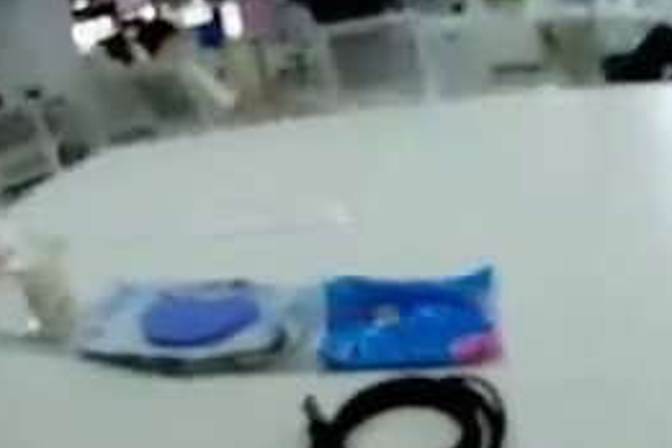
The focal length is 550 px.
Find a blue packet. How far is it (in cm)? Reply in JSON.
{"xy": [413, 315], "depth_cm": 38.9}
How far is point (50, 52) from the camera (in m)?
5.111
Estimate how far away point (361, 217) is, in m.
0.612
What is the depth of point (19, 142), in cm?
336.7
